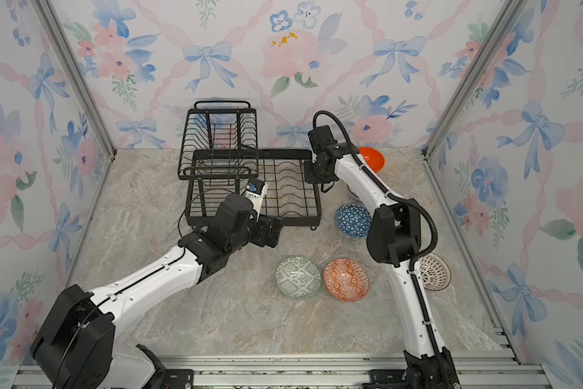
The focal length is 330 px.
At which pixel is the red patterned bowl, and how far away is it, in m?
(346, 281), 0.904 m
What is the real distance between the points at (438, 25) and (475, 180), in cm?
46.5
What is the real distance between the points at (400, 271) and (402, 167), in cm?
60.6
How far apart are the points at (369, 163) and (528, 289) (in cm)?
53.1
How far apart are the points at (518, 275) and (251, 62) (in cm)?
92.0
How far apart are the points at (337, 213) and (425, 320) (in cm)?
39.5
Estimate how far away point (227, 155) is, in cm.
94.8
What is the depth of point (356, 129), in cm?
118.7
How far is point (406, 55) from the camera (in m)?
0.975
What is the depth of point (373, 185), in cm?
70.9
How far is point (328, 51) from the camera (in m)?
0.968
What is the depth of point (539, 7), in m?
0.787
